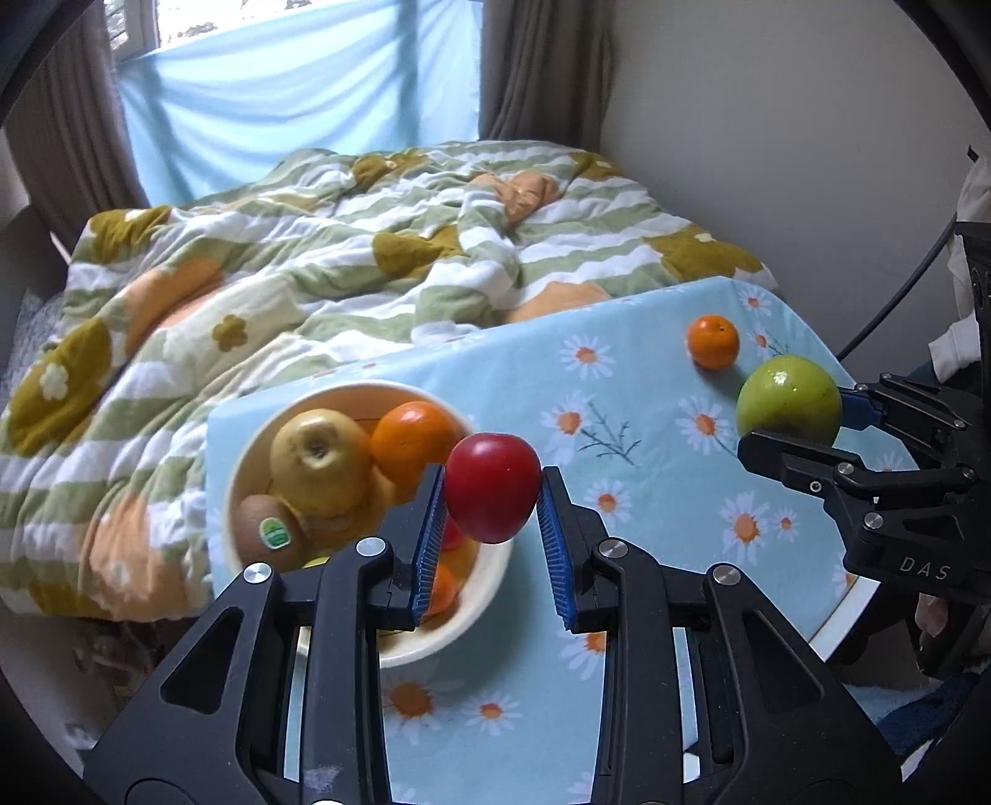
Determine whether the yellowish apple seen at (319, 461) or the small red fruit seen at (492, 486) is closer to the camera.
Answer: the small red fruit
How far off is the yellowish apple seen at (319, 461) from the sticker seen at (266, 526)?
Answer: 0.059 m
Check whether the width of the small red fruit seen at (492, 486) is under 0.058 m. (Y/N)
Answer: Y
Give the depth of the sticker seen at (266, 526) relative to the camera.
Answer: 0.195 m
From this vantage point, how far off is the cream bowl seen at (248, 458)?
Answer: 0.230 m
